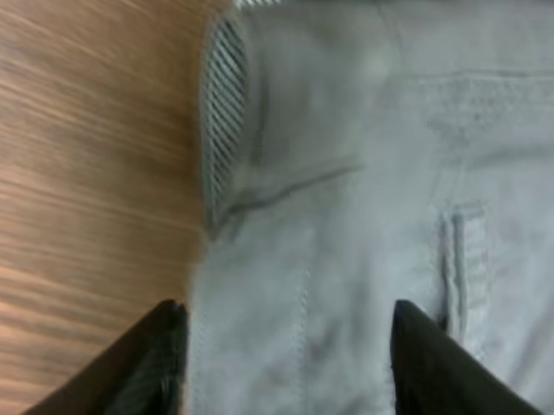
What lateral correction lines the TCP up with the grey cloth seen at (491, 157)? The off-center distance of the grey cloth seen at (491, 157) from the gripper centerline is 3.3in to the right.
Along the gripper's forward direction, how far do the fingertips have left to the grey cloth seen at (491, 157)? To be level with the grey cloth seen at (491, 157), the gripper must still advance 4.0in.
